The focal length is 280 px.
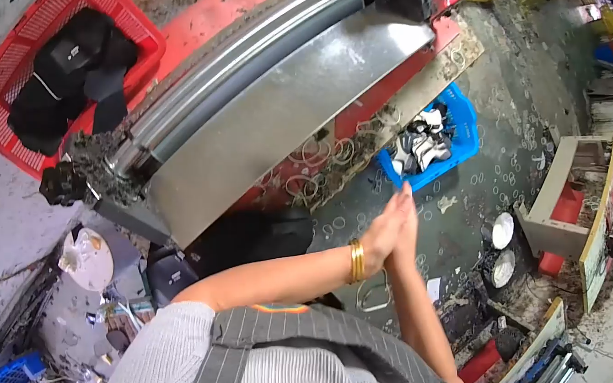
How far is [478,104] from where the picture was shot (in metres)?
1.477

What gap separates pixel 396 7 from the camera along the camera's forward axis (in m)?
0.372

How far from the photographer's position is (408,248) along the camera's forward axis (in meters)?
0.358

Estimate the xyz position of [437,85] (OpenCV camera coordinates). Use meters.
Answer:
(0.317, -0.259, 0.589)

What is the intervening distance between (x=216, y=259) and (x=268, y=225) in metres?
0.122

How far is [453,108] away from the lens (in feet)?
4.133

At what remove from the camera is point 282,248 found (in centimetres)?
51.9

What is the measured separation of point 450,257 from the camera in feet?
4.989

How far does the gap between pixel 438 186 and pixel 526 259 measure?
115.9cm

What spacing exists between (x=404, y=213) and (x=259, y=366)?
27.4cm

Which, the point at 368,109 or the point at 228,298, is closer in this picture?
the point at 228,298

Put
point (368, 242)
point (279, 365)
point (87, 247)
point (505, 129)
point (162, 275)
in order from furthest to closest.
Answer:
point (505, 129), point (87, 247), point (162, 275), point (368, 242), point (279, 365)

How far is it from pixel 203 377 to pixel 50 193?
0.208 metres

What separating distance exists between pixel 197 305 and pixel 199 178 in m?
0.165

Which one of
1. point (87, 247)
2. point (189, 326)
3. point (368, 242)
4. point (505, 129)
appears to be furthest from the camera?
point (505, 129)

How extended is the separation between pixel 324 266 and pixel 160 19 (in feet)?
2.945

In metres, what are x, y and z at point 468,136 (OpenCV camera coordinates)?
(0.797, -0.284, 1.202)

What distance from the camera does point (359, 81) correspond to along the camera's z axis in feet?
1.177

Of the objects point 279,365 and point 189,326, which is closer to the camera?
point 279,365

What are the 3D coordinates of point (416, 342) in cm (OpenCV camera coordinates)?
(16.2, 21.0, 33.6)

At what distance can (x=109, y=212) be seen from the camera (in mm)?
248

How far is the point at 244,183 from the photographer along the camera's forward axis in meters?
0.354

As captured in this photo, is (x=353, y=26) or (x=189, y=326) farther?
(x=353, y=26)
